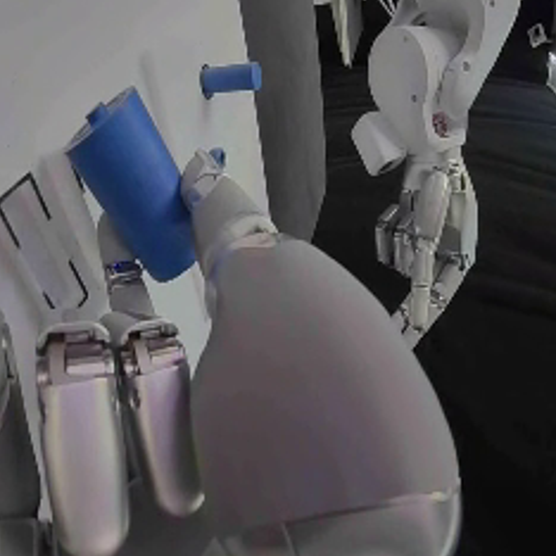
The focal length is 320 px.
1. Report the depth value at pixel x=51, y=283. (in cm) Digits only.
12.1
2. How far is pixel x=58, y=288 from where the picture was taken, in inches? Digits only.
4.9
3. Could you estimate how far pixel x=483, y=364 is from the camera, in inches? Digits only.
31.3
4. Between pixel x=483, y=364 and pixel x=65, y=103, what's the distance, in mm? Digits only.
983
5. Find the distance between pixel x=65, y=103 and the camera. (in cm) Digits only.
11.9
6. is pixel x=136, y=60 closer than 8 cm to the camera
no
